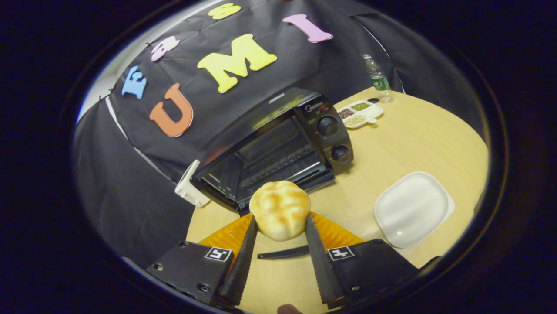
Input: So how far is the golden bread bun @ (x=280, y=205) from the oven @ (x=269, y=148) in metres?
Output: roughly 0.386 m
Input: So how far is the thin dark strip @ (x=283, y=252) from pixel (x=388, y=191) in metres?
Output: roughly 0.249 m
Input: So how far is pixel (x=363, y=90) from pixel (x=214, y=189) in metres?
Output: roughly 0.808 m
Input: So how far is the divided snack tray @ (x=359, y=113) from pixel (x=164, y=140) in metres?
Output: roughly 1.029 m
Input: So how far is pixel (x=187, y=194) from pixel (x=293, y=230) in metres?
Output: roughly 0.563 m
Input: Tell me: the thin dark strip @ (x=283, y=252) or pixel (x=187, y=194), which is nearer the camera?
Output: The thin dark strip @ (x=283, y=252) is nearer the lens.
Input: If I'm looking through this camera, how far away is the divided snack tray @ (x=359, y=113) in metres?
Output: Roughly 0.409 m from the viewpoint.
